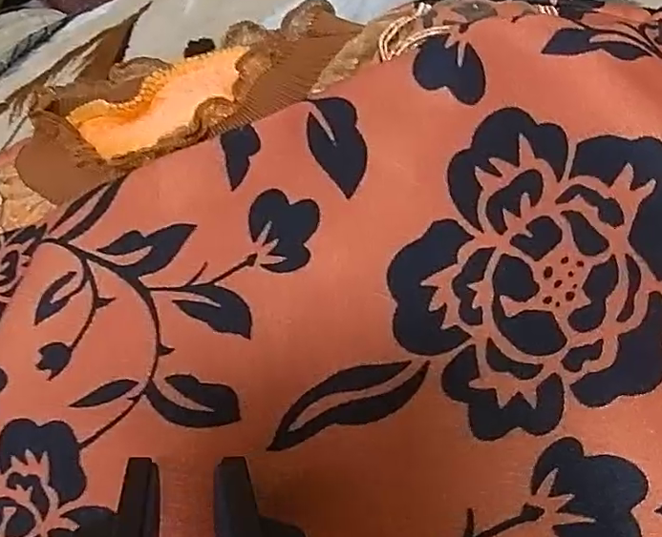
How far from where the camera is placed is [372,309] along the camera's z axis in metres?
0.14

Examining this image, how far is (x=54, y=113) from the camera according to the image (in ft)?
0.80

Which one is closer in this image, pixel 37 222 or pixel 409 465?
pixel 409 465

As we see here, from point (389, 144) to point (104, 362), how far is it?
10.0cm

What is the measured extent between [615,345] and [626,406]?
0.50 inches

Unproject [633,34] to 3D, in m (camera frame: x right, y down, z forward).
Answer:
(0.089, -0.065, 0.140)

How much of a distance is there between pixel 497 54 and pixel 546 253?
5.7 centimetres

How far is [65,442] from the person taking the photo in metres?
0.14

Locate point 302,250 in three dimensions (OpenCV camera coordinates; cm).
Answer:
(-0.7, -0.5, 15.5)

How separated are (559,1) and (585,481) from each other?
154 millimetres

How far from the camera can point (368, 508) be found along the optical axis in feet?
0.38

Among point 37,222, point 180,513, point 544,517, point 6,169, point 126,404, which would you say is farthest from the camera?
point 6,169

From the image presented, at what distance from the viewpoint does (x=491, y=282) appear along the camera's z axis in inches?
5.20

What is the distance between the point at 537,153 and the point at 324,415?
3.11 inches

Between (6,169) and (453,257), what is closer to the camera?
(453,257)

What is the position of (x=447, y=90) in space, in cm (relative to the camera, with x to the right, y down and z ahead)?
(3.3, -4.7, 15.2)

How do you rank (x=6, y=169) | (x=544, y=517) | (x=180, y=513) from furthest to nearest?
(x=6, y=169), (x=180, y=513), (x=544, y=517)

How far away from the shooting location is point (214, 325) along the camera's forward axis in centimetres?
15.3

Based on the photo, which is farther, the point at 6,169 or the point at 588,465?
the point at 6,169

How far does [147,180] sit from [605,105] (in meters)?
0.14

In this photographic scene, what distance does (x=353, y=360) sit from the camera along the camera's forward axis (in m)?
0.14

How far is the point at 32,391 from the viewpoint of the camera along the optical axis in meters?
0.16

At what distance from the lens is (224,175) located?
180 mm
